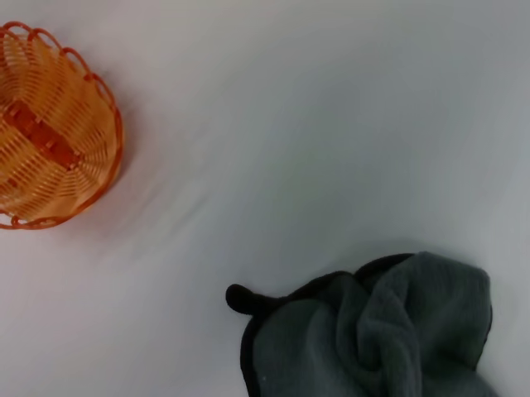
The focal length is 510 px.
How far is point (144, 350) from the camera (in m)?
0.33
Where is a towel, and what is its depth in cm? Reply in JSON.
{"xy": [398, 328], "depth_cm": 24.6}
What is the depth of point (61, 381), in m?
0.33
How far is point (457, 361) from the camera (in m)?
0.30
